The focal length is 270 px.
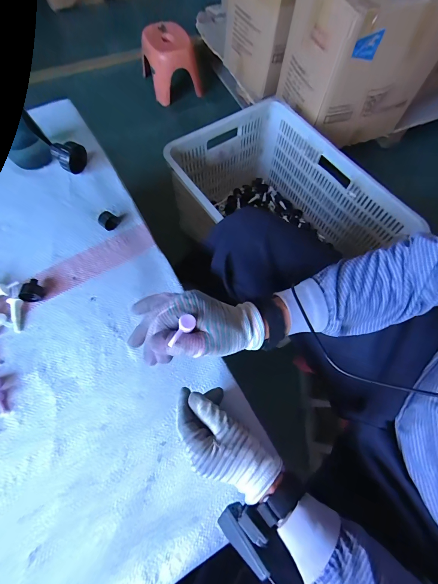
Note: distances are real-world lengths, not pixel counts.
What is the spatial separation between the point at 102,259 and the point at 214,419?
340 millimetres

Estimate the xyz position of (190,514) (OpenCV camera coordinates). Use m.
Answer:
(-0.036, 0.287, 0.348)

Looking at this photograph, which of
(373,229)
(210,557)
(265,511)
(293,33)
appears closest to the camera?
(265,511)

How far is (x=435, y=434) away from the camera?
29.2cm

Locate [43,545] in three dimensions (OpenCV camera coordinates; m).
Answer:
(-0.217, 0.313, 0.333)

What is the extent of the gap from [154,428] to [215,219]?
0.48 meters

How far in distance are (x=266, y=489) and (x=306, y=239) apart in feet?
1.13

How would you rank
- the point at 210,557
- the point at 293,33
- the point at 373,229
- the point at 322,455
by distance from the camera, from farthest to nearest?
the point at 293,33
the point at 373,229
the point at 322,455
the point at 210,557

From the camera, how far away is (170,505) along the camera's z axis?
0.35 metres

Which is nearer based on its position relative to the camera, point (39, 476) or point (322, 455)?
point (39, 476)

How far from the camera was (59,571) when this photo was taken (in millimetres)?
322

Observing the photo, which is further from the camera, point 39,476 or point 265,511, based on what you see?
point 39,476

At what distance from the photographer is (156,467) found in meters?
0.37

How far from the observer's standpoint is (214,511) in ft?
1.15

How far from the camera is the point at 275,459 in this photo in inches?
12.83

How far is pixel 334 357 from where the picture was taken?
17.58 inches

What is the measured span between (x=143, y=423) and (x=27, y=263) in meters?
0.35

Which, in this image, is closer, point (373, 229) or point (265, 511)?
point (265, 511)

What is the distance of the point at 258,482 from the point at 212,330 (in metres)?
0.18

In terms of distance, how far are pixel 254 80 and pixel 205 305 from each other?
1.36 metres

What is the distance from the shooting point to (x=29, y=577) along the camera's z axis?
0.32m

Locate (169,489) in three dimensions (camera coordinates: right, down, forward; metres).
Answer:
(-0.066, 0.261, 0.357)

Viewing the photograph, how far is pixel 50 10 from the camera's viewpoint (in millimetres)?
1870
